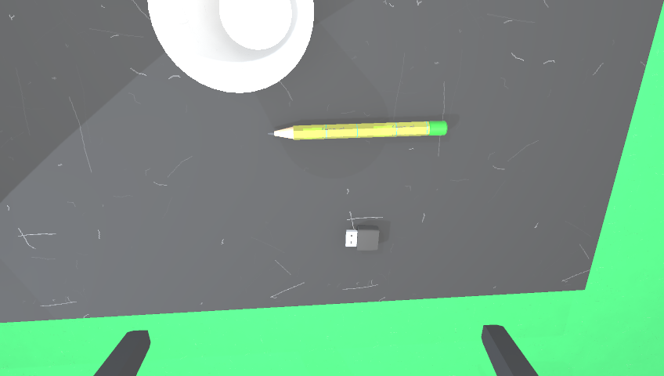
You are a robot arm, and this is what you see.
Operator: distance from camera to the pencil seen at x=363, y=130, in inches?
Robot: around 11 inches
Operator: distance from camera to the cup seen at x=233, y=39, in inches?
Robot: around 10 inches
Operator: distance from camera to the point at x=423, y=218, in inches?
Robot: around 13 inches
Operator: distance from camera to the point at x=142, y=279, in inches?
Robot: around 13 inches
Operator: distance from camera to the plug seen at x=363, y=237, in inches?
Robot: around 13 inches
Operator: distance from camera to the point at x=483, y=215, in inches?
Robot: around 13 inches
